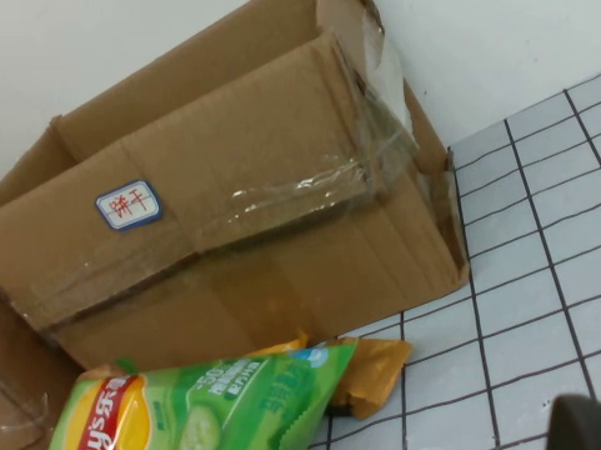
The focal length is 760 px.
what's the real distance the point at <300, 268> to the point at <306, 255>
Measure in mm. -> 11 mm
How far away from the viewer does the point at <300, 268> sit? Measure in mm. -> 466 mm
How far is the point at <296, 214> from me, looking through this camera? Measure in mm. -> 426 mm
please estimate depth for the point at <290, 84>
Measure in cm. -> 39 cm
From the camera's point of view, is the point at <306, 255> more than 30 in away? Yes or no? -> no
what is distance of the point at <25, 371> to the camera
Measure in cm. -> 50 cm
